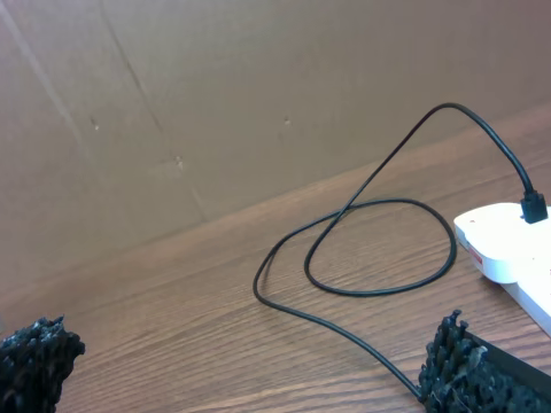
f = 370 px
Q1. i need the depth for the socket @ (x=543, y=258)
A1. It's about 27.8 centimeters away.

Q2. Let me know the depth of the spot at pixel (x=154, y=192).
A2. Around 63.9 centimeters.

Q3. Estimate how far the socket @ (x=543, y=258) lies from the spot at pixel (x=39, y=111) in the physical scene.
A3. Close to 67.6 centimeters.

Q4. Distance of the spot at pixel (x=206, y=243) from the lens?
A4. The depth is 58.1 centimeters.

Q5. the depth at the spot at pixel (x=118, y=121)?
A5. It's 58.6 centimeters away.

Q6. distance from camera to the spot at pixel (x=66, y=65)?
A6. Approximately 55.1 centimeters.

